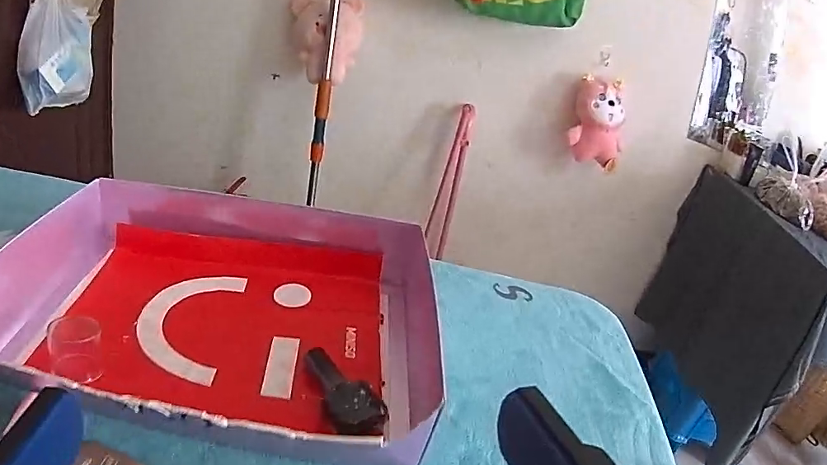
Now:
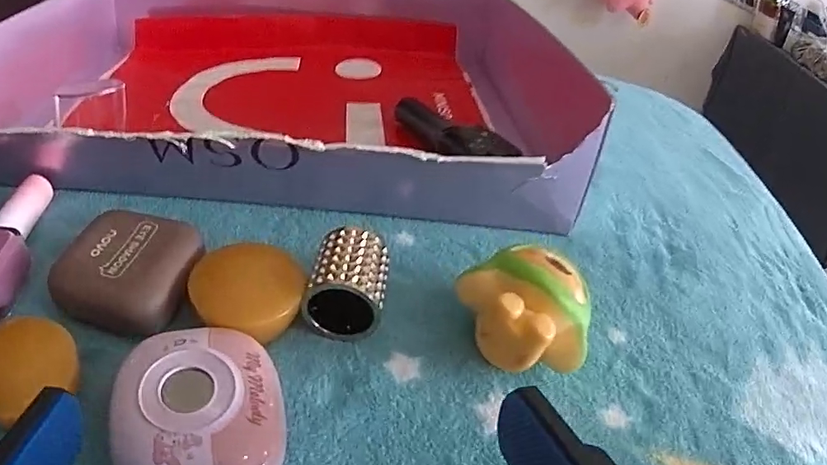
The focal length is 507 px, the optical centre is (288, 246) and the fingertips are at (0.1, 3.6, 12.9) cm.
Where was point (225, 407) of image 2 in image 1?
out of view
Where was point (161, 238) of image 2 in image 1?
out of view
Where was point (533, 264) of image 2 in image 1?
out of view
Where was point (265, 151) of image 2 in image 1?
[189, 419]
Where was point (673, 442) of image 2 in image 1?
out of view
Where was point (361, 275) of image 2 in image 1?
out of view
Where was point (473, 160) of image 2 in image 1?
[329, 438]
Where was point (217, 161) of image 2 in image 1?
[159, 417]
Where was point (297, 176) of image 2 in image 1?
[212, 432]
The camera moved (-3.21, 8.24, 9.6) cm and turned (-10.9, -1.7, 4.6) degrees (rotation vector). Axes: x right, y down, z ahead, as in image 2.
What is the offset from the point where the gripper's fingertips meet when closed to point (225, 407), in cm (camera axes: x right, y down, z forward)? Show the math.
Match in image 1: out of view, so can't triangulate
Depth: about 11.3 cm
Right of the camera = (x - centre x) * depth / focal length = (225 - 288) * 11.3 / 507 = -1.4 cm
Down from the camera = (y - centre y) * depth / focal length = (407 - 246) * 11.3 / 507 = 3.6 cm
From the fingertips = (right, down, depth) - fingertips = (-1.4, 3.6, 11.3) - (0.1, 3.6, 12.9) = (-1.5, 0.0, -1.6) cm
Between the fingers? yes
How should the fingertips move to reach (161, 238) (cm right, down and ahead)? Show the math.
Match in image 1: out of view, so can't triangulate
Depth: about 17.1 cm
Right of the camera = (x - centre x) * depth / focal length = (161 - 288) * 17.1 / 507 = -4.3 cm
Down from the camera = (y - centre y) * depth / focal length = (238 - 246) * 17.1 / 507 = -0.3 cm
From the fingertips = (right, down, depth) - fingertips = (-4.3, -0.3, 17.1) - (0.1, 3.6, 12.9) = (-4.4, -3.9, 4.2) cm
Between the fingers? no
